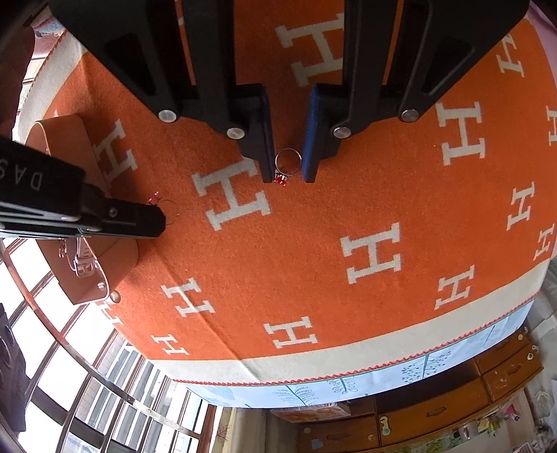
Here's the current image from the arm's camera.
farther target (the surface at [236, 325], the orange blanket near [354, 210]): The surface at [236, 325]
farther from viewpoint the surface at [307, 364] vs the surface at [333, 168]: The surface at [307, 364]
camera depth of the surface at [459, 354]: 23 cm
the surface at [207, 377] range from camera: 28 cm
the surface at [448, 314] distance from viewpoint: 18 cm
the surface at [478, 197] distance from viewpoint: 13 cm
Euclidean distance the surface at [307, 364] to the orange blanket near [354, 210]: 20 cm
